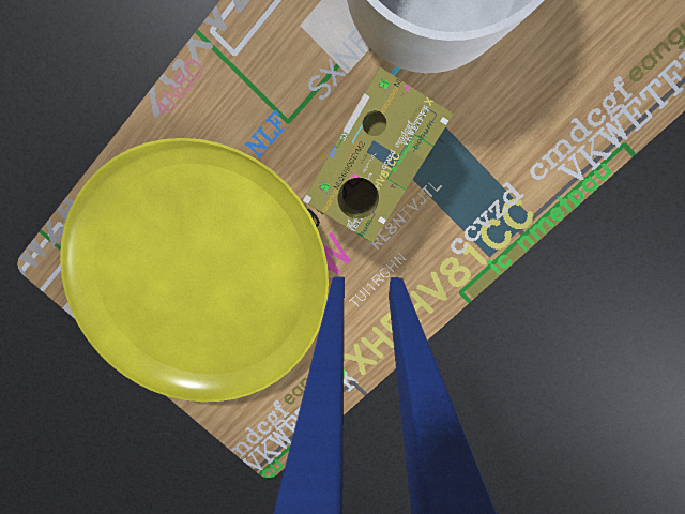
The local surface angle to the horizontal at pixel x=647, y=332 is 0°.
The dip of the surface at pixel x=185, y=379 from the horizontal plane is 31°.
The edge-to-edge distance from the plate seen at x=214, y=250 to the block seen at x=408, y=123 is 0.6 cm.
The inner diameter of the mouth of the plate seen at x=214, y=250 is 18.0 cm.
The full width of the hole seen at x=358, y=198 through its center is 2.3 cm.
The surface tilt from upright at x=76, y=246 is 51°.
